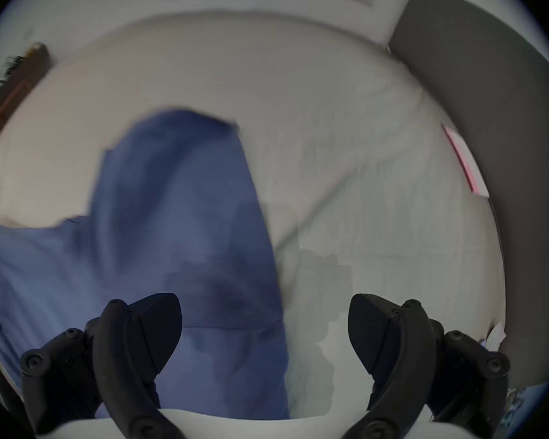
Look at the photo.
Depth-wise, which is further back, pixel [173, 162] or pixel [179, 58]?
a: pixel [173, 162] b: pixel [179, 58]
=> b
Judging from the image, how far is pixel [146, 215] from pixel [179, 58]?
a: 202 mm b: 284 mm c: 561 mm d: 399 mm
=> b
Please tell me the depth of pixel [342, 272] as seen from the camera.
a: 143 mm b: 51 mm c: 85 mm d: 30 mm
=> a
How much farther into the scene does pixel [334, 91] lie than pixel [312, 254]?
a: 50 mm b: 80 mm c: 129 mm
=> b
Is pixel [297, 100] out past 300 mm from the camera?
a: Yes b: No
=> b
